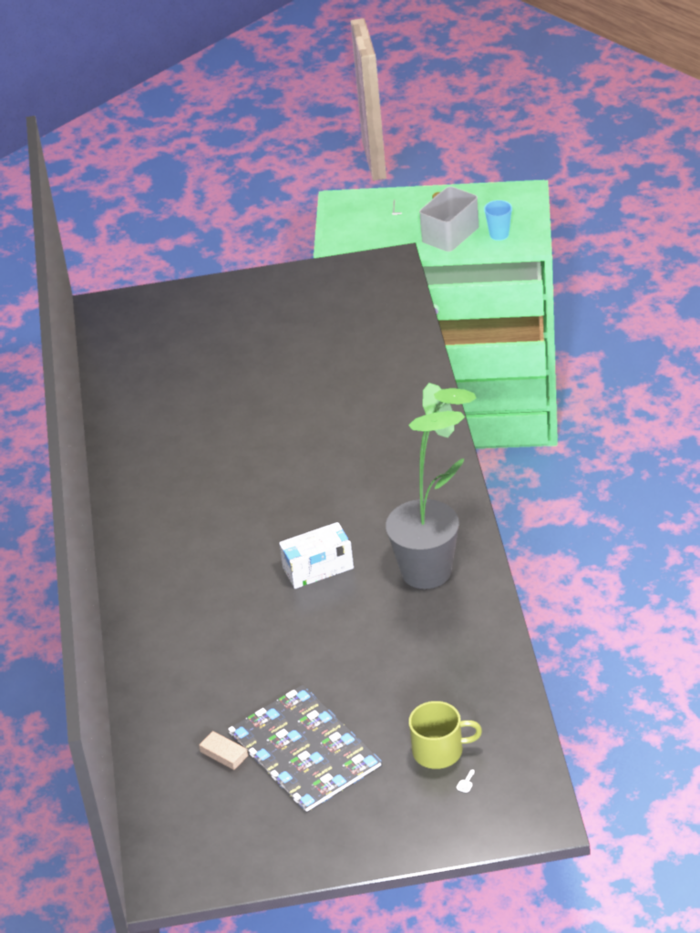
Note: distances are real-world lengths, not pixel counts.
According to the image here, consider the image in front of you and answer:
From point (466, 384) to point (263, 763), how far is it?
1.713m

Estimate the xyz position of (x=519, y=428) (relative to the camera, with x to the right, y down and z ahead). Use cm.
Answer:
(42.4, -9.4, 560.3)

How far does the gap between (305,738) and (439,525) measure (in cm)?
50.7

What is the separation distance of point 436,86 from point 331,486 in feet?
8.796

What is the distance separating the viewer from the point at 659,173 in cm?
650.1

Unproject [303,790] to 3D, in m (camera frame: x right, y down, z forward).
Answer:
(-0.082, 0.574, 3.973)

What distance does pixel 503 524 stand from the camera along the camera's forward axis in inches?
214.67

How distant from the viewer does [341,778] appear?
13.079 ft

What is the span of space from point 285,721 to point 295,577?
0.356 m

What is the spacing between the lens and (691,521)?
5.404 meters

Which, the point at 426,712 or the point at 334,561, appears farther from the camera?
the point at 334,561

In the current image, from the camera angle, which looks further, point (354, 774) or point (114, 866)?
point (354, 774)

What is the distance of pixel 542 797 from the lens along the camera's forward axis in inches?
154.68

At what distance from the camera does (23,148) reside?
22.586 ft

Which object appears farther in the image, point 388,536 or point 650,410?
point 650,410

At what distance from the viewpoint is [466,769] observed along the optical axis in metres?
3.992

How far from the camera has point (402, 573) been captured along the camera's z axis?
4344 millimetres

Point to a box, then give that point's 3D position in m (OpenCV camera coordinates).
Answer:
[316,555], at (-0.064, 0.172, 4.338)
